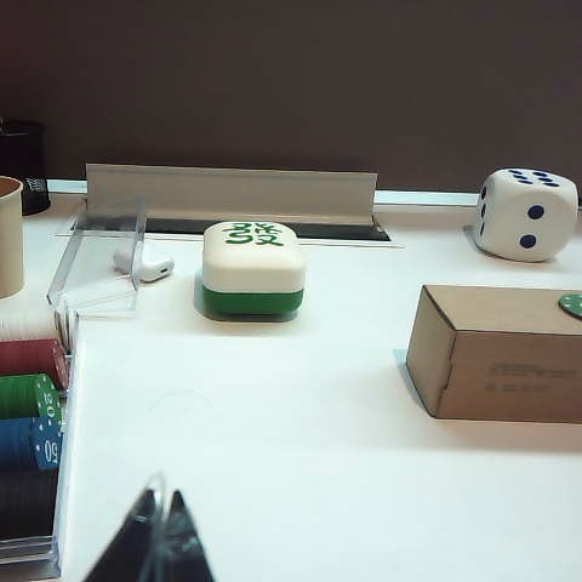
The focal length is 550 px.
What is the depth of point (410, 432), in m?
0.351
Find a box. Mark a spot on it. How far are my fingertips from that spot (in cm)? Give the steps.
Where the fingertips would meet: at (160, 513), depth ≈ 9.5 cm
Box: at (496, 352), depth ≈ 34.2 cm
Ahead = object depth - fingertip depth = 34.2 - 9.5 = 24.7 cm
Right of the fingertips ≈ 18.4 cm
Down from the fingertips ≈ -0.1 cm
Straight-line distance = √(ahead² + right² + down²) = √(24.7² + 18.4² + (-0.1)²) = 30.8 cm
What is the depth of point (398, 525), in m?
0.288
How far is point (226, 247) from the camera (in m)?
0.461
